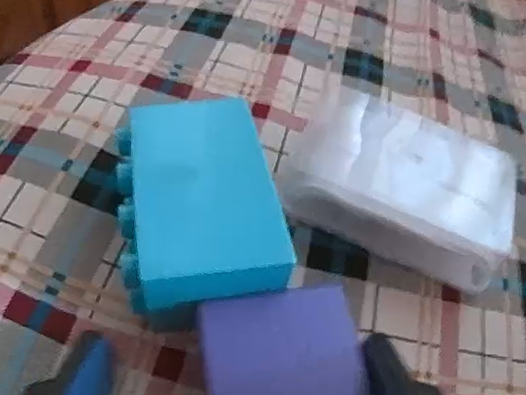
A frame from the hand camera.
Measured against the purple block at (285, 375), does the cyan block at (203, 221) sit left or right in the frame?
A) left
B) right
A)

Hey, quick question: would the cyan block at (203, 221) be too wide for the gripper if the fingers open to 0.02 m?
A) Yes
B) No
A)

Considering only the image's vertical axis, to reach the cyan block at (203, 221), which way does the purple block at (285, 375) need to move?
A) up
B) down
A)

